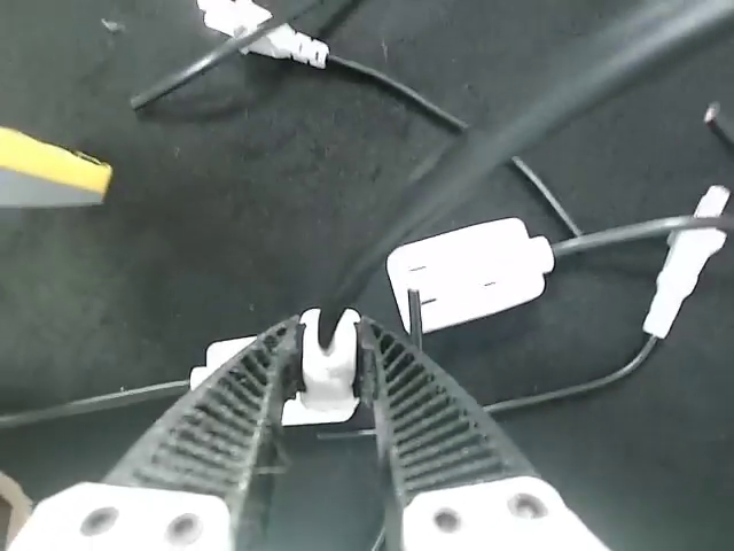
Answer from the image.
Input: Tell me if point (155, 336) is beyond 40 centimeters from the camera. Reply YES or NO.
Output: NO
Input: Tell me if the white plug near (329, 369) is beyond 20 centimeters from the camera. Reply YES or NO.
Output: NO
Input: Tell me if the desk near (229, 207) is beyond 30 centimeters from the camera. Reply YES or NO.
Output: NO
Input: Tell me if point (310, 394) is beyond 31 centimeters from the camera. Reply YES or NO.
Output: NO
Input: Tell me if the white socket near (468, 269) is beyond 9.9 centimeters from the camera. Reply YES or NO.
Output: YES
